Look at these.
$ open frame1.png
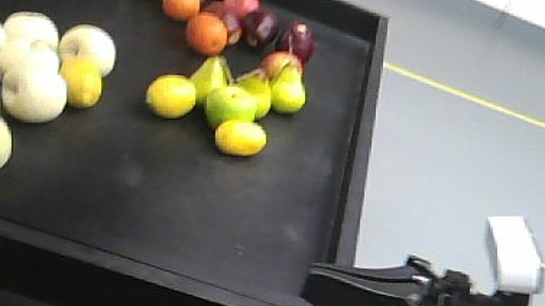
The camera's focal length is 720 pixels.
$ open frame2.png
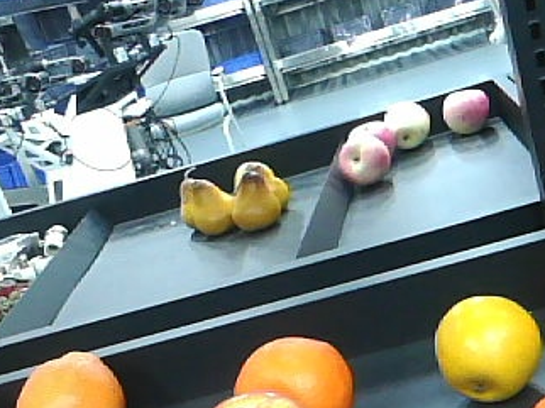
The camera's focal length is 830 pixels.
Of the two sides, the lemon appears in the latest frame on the right.
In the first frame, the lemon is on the left.
